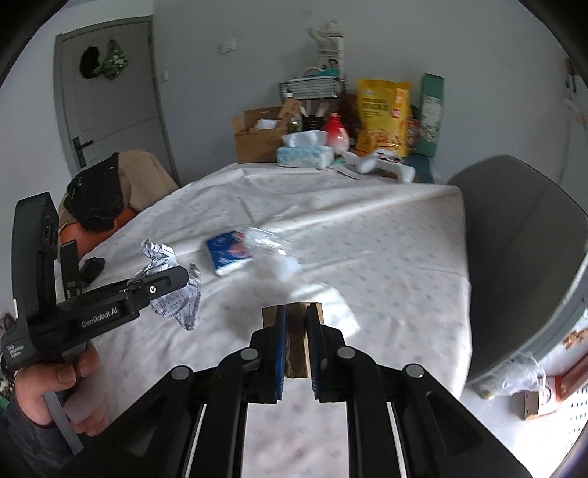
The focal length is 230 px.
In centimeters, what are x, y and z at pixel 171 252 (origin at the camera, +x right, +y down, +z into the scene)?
(-10.5, 0.0, 17.4)

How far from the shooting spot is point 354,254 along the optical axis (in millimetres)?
317

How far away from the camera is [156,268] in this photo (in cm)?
17.1

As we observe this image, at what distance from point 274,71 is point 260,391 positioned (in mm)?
1265

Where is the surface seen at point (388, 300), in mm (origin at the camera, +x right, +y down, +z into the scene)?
(111, 57, 247)

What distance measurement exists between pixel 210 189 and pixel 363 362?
0.577 m

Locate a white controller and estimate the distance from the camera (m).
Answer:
(386, 165), 0.516 m

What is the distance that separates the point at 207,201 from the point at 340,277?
14.57 inches

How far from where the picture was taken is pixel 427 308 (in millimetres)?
230

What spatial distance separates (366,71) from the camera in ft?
2.305

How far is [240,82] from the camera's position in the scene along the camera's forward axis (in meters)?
0.993

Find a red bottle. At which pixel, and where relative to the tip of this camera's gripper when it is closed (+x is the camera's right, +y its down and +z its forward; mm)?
[336,134], offset (133, -412, 513)

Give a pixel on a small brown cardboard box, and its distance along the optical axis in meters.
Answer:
[296,338], 0.107 meters

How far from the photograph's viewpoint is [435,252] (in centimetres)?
30.6

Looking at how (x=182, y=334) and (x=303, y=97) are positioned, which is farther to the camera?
(x=303, y=97)

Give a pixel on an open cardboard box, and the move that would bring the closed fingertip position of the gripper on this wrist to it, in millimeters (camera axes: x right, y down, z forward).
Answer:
(257, 134), offset (-115, -404, 501)

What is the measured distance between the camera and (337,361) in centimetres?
7.1

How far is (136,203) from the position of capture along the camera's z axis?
0.611 m

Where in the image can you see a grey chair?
[514,257]

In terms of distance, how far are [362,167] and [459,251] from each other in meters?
0.341

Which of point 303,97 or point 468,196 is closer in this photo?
point 468,196

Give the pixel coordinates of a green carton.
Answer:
[430, 114]

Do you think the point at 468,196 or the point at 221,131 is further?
the point at 221,131
